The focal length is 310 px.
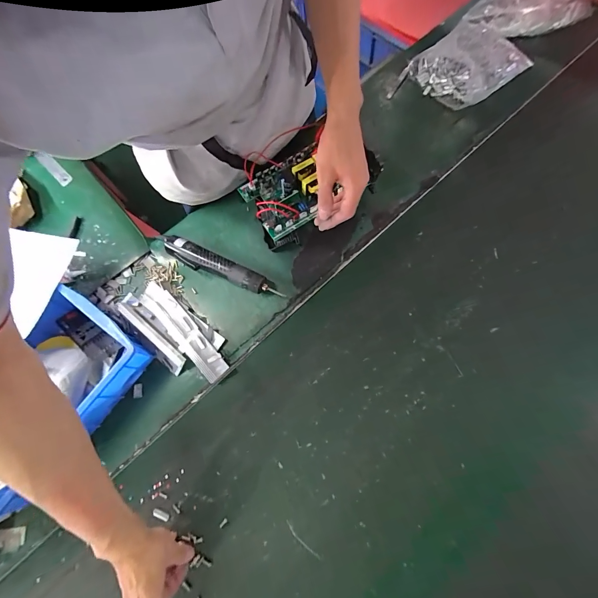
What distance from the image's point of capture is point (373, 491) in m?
0.465

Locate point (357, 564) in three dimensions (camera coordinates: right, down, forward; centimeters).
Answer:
(8.3, 37.4, 44.1)

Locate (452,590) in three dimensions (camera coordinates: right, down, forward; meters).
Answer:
(0.199, 0.377, 0.404)

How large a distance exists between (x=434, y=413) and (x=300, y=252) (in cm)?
34.7

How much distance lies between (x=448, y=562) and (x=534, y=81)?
0.885 m

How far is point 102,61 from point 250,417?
0.463 m

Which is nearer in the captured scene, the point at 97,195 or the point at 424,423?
the point at 424,423

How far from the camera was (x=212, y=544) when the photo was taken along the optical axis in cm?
45.4

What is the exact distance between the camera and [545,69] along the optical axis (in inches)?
25.45

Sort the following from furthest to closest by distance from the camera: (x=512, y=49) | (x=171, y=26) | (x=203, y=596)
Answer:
(x=512, y=49) > (x=203, y=596) > (x=171, y=26)

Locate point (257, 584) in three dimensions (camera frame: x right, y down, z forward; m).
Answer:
(-0.058, 0.406, 0.444)

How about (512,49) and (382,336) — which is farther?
(512,49)

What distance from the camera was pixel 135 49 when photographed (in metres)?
0.225

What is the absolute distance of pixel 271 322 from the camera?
0.545 metres

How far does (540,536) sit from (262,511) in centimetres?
37.7

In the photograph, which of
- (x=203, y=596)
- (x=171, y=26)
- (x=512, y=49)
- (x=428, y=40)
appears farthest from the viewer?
(x=428, y=40)

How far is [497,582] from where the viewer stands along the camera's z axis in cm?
39.5

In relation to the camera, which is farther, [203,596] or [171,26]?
[203,596]

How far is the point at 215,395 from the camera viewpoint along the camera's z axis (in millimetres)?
518

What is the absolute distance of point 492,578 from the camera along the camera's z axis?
0.398 meters

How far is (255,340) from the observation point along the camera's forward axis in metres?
0.534

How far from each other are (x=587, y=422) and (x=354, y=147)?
66.8 centimetres

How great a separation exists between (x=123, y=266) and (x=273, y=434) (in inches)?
16.25
